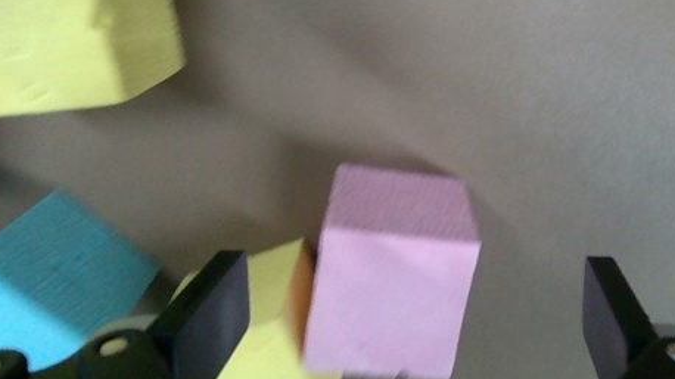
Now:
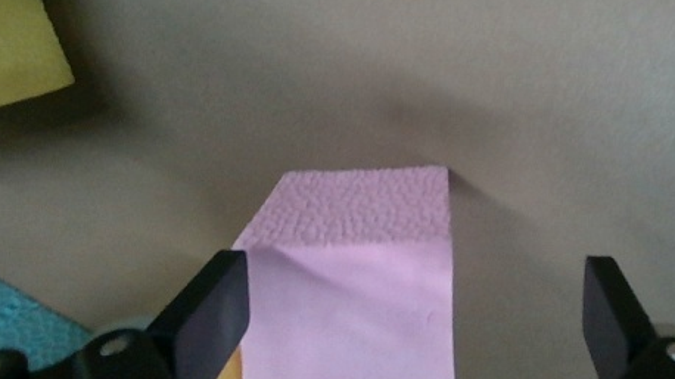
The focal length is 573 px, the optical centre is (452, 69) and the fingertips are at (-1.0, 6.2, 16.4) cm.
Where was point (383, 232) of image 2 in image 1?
[425, 229]
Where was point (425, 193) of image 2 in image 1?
[452, 203]
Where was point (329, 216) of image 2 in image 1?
[381, 209]
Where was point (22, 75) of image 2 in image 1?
[153, 56]
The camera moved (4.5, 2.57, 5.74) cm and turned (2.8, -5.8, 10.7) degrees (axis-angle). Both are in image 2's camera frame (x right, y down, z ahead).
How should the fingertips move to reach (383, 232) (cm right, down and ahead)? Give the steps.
In image 1: (425, 229)
Lens distortion: small
Corrected for the turn = (425, 229) rotated by (-2.8, 5.8, -10.7) degrees = (516, 257)
Disparity in x = 516 - 383 = 133 px
Pixels from centre = 516 - 452 = 64 px
Depth = (focal length × move right - pixels from centre × move ahead) / disparity = (573 × 4.5 - 64 × 5.74) / 133 = (2578.5 - 367.36) / 133 = 2211.14 / 133 = 16.6 cm
Right of the camera = (x - centre x) × depth / focal length = (383 - 452) × 16.6 / 573 = -2.0 cm
Down from the camera = (y - centre y) × depth / focal length = (232 - 69) × 16.6 / 573 = 4.7 cm
From the fingertips = (right, down, depth) - fingertips = (-2.0, 4.7, 16.6) - (-1.0, 6.2, 16.4) = (-1.0, -1.5, 0.2) cm
Between the fingers? maybe
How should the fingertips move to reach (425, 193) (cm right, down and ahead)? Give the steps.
In image 1: (452, 203)
Lens distortion: small
Corrected for the turn = (452, 203) rotated by (-2.8, 5.8, -10.7) degrees = (538, 226)
Disparity in x = 538 - 425 = 113 px
Pixels from centre = 538 - 452 = 86 px
Depth = (focal length × move right - pixels from centre × move ahead) / disparity = (573 × 4.5 - 86 × 5.74) / 113 = (2578.5 - 493.64) / 113 = 2084.86 / 113 = 18.5 cm
Right of the camera = (x - centre x) × depth / focal length = (425 - 452) × 18.5 / 573 = -0.9 cm
Down from the camera = (y - centre y) × depth / focal length = (193 - 69) × 18.5 / 573 = 4.0 cm
From the fingertips = (right, down, depth) - fingertips = (-0.9, 4.0, 18.5) - (-1.0, 6.2, 16.4) = (0.1, -2.2, 2.1) cm
Between the fingers? no
